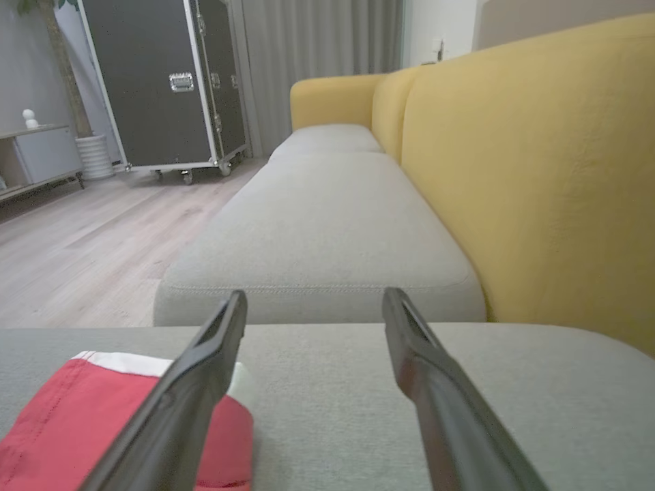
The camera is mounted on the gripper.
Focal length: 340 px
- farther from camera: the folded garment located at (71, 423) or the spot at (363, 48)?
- The spot at (363, 48).
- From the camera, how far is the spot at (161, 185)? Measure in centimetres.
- 256.0 cm.
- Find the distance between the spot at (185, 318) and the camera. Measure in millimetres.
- 538 mm.
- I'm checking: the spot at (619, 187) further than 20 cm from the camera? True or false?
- True.
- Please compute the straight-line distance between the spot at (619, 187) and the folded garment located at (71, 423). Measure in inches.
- 21.9 in.
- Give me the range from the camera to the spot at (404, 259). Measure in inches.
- 22.5 in.
